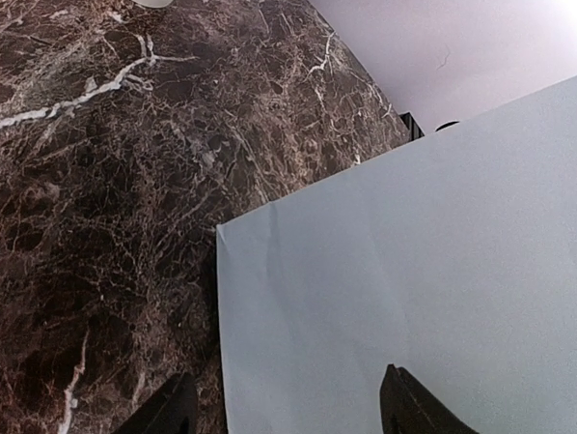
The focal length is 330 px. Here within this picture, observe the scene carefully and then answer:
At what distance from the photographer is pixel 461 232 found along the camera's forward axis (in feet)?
0.382

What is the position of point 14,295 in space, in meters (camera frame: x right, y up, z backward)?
(-0.124, -0.036, -0.112)

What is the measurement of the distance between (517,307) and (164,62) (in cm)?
26.0

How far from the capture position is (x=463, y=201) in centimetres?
12.0

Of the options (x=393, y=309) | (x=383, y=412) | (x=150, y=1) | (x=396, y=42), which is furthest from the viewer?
(x=396, y=42)

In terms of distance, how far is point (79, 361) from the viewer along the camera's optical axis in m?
0.124

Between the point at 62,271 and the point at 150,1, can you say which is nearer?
the point at 62,271

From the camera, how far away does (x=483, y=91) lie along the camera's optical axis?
22.17 inches

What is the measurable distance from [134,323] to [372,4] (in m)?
0.618

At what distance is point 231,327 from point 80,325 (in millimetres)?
85

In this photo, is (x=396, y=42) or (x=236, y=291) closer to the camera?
(x=236, y=291)

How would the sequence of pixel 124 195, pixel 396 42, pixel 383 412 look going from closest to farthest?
pixel 383 412 < pixel 124 195 < pixel 396 42

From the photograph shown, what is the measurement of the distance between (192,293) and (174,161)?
83mm

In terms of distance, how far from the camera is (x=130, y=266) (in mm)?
161

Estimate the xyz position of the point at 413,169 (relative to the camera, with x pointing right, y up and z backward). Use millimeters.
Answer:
(56, 21, -140)

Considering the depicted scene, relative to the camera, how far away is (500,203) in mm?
110

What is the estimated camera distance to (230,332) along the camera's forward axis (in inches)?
7.17

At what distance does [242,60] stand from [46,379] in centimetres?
29.3

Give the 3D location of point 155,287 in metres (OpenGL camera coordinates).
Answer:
(-0.072, -0.038, -0.167)

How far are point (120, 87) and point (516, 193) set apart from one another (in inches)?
8.88

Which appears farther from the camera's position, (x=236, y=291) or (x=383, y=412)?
(x=236, y=291)

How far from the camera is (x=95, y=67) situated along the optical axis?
0.573ft

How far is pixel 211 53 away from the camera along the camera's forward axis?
26.1cm
